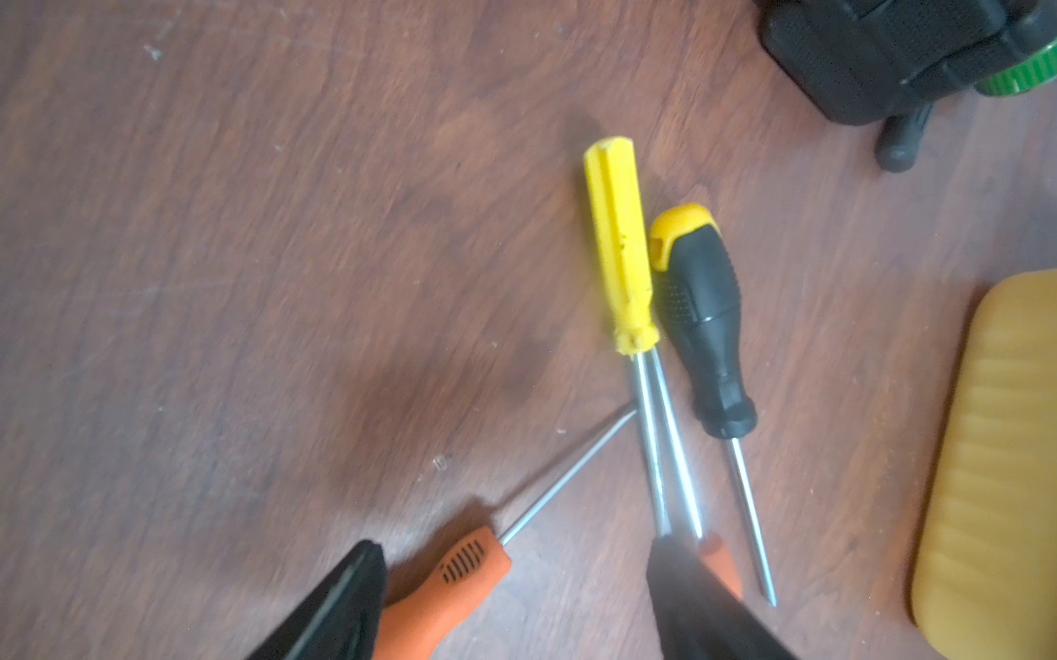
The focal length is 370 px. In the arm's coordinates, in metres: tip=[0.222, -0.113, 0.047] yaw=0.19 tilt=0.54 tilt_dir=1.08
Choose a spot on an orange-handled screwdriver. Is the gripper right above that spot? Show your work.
Orange-handled screwdriver: at (420, 620)
Going straight down, the gripper lands at: (482, 482)
Gap right in the image ~ -0.023 m
Gap up in the image ~ -0.030 m
Image right, in the arm's axes = (cos(yaw), sin(yaw)) = (cos(0.19), sin(0.19)) = (0.982, 0.189)
Image up, in the arm's axes = (-sin(yaw), cos(yaw)) = (-0.189, 0.982)
Move = gap right * image right + gap up * image up = -0.023 * (0.982, 0.189) + (-0.030) * (-0.189, 0.982) = (-0.017, -0.034) m
Goal = tip + move = (0.222, -0.113) + (-0.017, -0.034) = (0.205, -0.147) m
Distance to move = sqrt((-0.017)**2 + (-0.034)**2) = 0.038 m
Lined up (within 0.02 m)? 0.038 >= 0.02, so no
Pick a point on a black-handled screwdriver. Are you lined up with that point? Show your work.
Black-handled screwdriver: at (695, 280)
Going straight down, the gripper lands at: (482, 482)
Gap right in the image ~ 0.070 m
Gap up in the image ~ 0.067 m
Image right, in the arm's axes = (cos(yaw), sin(yaw)) = (cos(0.19), sin(0.19)) = (0.982, 0.189)
Image up, in the arm's axes = (-sin(yaw), cos(yaw)) = (-0.189, 0.982)
Move = gap right * image right + gap up * image up = 0.070 * (0.982, 0.189) + 0.067 * (-0.189, 0.982) = (0.056, 0.079) m
Goal = tip + move = (0.222, -0.113) + (0.056, 0.079) = (0.278, -0.034) m
Distance to move = sqrt(0.056**2 + 0.079**2) = 0.097 m
Lined up (within 0.02 m)? 0.097 >= 0.02, so no
